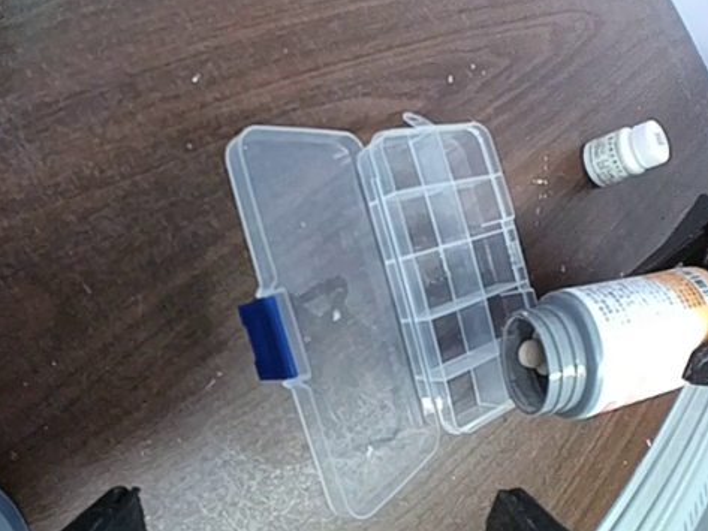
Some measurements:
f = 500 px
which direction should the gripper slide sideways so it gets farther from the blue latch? right
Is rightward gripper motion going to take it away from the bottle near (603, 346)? nope
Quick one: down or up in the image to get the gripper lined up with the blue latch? up
